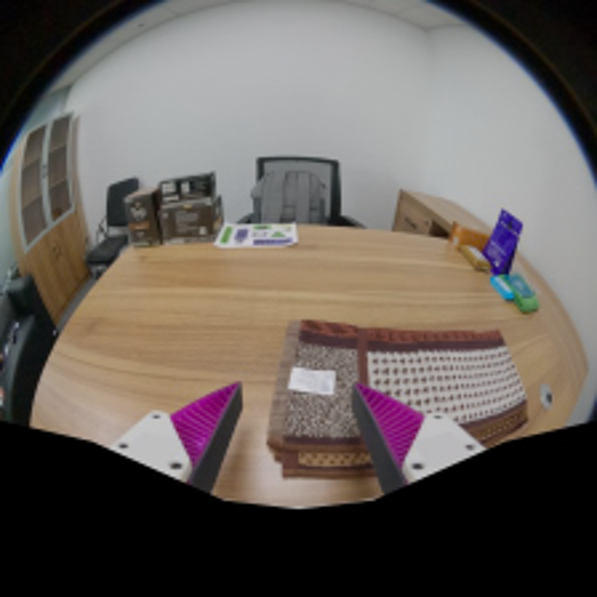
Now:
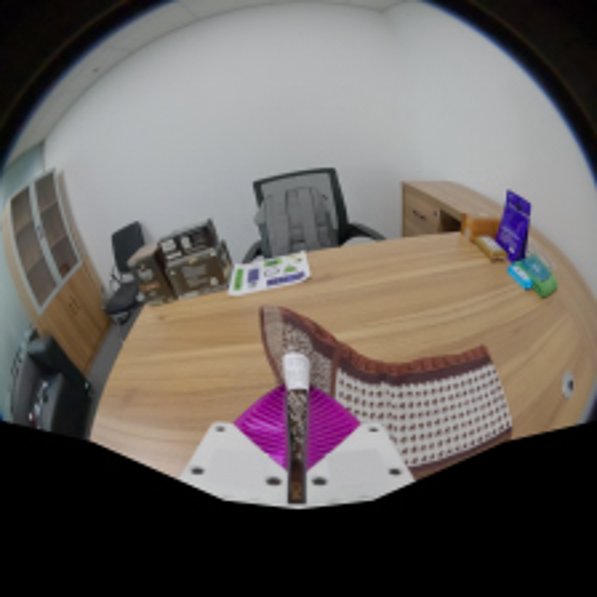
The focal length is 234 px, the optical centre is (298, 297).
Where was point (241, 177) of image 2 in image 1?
[246, 153]
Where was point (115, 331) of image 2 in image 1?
[91, 282]
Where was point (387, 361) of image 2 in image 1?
[362, 325]
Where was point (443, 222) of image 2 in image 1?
[433, 232]
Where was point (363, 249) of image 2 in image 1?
[353, 231]
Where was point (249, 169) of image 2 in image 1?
[255, 147]
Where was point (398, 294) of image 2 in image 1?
[380, 273]
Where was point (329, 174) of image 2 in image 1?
[331, 165]
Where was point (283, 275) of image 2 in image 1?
[271, 238]
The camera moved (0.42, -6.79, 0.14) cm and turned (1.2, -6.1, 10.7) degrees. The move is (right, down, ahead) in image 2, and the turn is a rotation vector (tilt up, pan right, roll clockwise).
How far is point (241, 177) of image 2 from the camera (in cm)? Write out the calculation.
Match in image 1: (246, 153)
Lens distortion: too large to triangulate
Depth ≈ 138.3 cm
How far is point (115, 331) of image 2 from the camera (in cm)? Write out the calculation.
Match in image 1: (91, 282)
Lens distortion: too large to triangulate
Depth ≈ 172.6 cm
